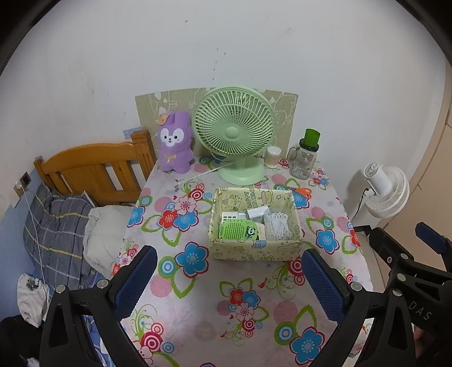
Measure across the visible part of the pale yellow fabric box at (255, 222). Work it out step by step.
Physical size ≈ 17.5 cm
Opposite edges: (254, 260), (256, 188)
Size in the image = √((256 − 254)² + (260 − 188)²) = 72 px
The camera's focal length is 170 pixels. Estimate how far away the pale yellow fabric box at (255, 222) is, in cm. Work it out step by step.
Depth = focal length × physical size / size in the image = 170 × 17.5 / 72 = 41.3 cm
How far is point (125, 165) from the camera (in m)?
0.68
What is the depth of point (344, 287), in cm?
6.3
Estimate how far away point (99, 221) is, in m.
0.53
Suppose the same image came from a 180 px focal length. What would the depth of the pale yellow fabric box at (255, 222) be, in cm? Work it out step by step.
Depth = focal length × physical size / size in the image = 180 × 17.5 / 72 = 43.8 cm
